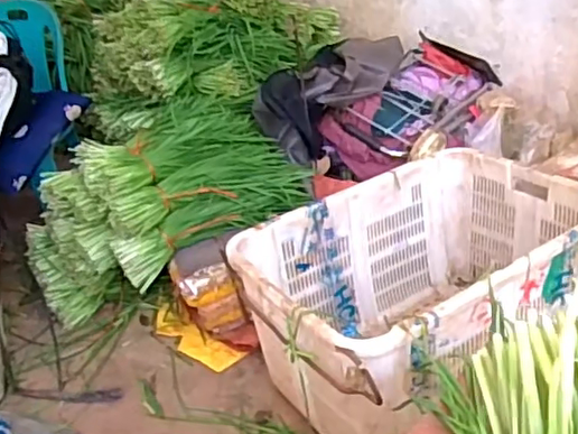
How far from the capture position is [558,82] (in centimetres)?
198.1

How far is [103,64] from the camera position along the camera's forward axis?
2.12m

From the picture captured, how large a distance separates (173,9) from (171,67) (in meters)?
0.25

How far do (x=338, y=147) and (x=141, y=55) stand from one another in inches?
25.75

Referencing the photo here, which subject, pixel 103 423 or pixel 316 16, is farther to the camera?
pixel 316 16

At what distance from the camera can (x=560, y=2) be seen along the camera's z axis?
1.89 m

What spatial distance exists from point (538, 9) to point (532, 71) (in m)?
0.19

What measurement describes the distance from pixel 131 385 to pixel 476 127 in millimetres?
1190

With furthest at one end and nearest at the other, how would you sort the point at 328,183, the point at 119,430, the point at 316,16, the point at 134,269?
the point at 316,16 → the point at 328,183 → the point at 134,269 → the point at 119,430

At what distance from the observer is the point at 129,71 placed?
200.1 centimetres

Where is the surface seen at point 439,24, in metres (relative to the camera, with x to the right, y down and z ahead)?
(0.513, -0.656, 2.209)

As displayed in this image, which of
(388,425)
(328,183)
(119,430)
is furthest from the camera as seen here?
(328,183)

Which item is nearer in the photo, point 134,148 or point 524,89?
point 134,148

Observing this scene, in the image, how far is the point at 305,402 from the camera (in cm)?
124.3

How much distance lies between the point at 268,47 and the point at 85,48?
0.70 meters

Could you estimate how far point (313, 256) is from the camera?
1.45 metres

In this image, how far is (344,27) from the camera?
245.0cm

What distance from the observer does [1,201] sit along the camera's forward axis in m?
1.75

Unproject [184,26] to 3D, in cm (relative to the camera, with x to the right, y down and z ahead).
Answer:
(-30.3, -55.1, 190.5)

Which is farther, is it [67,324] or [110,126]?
[110,126]

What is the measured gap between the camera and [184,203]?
1590 millimetres

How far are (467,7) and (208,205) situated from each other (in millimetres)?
1127

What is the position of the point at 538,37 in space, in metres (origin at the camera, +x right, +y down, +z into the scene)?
(0.762, -0.548, 1.973)
